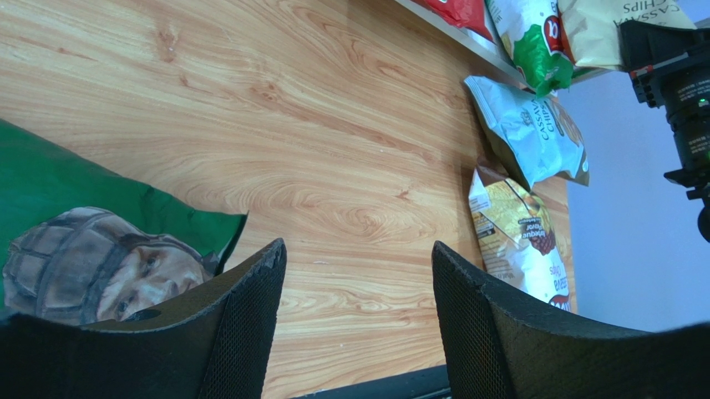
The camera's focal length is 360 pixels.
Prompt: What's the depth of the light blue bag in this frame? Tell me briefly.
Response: 502 mm, roughly.

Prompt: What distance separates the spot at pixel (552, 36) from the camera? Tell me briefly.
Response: Somewhere near 437 mm.

